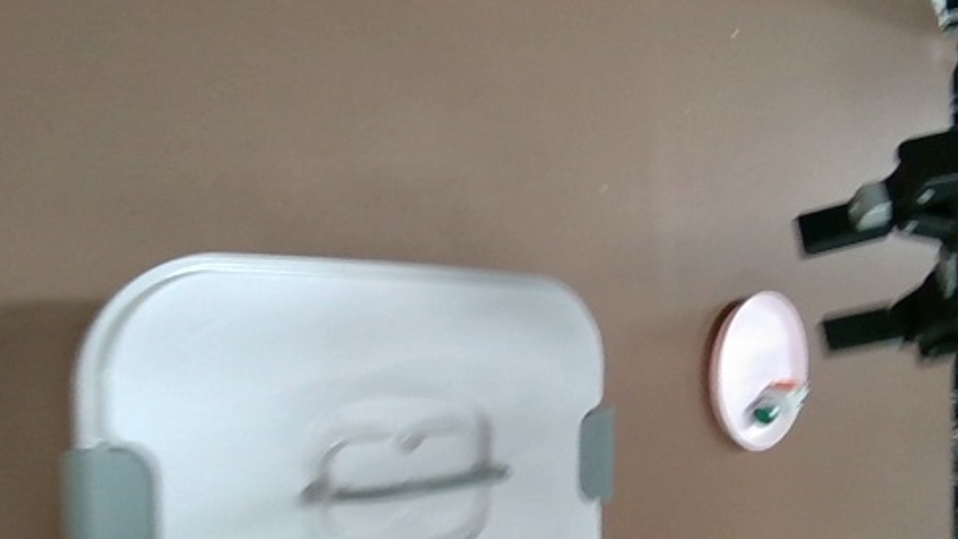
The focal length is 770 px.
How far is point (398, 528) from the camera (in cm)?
42.7
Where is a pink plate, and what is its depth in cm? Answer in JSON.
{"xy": [760, 370], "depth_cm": 90.2}
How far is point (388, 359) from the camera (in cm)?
41.9
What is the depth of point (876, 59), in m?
1.055
